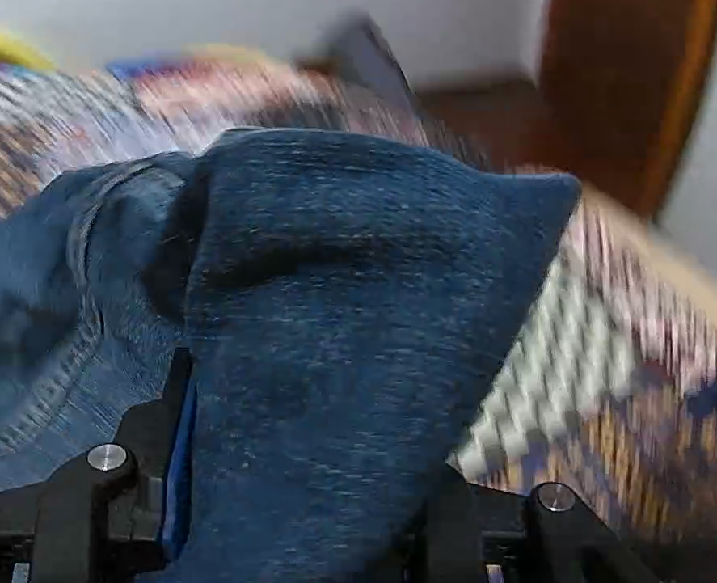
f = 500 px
**How much depth separates the surface at (283, 391) from the patchwork bedspread located at (623, 367)? Answer in centimetres. Digits only.**
21.2

**In this picture, how far from the camera is the surface at (307, 1)? Answer in centimetres. Digits only.**
135.5

**Depth reading at the surface at (592, 426)? Answer in centimetres. Digits only.**
27.2

**Find the distance between the surface at (184, 137) and the camera. Answer in centimetres. Digits only.**
44.2

**So how far is the surface at (644, 449) from the patchwork bedspread located at (623, 367)? Answer in centimetres. Digits only.**
6.1

**Could you work out the distance between the surface at (283, 391) and the surface at (592, 426)? Answer in centimetres. Digits only.**
25.2

